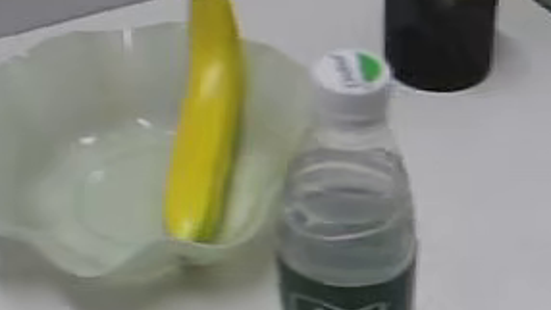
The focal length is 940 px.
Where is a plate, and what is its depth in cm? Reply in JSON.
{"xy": [10, 162], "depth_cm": 53.6}
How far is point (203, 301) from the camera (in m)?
0.502
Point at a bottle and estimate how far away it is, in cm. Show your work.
Pixel: (349, 228)
Endpoints: (278, 222), (415, 222)
Size in the image = 415 - 278 = 137 px
Physical size ≈ 5.8 cm
Distance = focal length * physical size / size in the image = 940 * 5.8 / 137 = 39.8 cm
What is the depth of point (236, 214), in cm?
55.0
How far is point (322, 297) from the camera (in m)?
0.413
